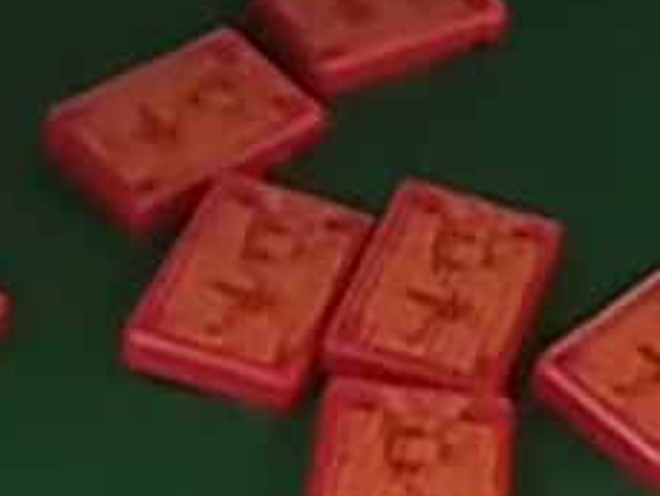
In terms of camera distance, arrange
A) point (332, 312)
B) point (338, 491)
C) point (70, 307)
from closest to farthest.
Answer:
point (338, 491) → point (332, 312) → point (70, 307)

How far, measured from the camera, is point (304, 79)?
2.515ft

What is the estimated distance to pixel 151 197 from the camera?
27.95 inches

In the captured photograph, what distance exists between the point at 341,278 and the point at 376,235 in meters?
0.022

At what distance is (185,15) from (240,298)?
0.912 ft

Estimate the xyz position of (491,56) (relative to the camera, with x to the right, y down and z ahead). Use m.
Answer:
(0.058, -0.070, 0.789)

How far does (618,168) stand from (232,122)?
19.1 centimetres

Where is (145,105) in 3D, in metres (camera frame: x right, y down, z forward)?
(-0.061, -0.047, 0.731)

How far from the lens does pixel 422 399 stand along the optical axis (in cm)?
63.9

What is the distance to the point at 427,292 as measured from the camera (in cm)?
66.9

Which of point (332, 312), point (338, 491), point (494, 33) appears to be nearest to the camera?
point (338, 491)

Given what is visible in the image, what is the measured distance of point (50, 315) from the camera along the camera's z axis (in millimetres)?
863

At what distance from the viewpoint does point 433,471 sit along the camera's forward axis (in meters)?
0.616

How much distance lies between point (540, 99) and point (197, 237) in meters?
0.178

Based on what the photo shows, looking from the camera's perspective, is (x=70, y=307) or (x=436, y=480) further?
(x=70, y=307)

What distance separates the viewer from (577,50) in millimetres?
769

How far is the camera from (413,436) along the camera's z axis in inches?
24.64

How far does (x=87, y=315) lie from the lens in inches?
33.78

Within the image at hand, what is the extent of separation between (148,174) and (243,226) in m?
0.044

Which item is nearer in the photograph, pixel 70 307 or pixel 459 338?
pixel 459 338

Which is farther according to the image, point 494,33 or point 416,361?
point 494,33

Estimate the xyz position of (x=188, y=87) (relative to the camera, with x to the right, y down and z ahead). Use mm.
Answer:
(-47, -54, 742)

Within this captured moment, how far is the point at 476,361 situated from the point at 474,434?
0.093 ft
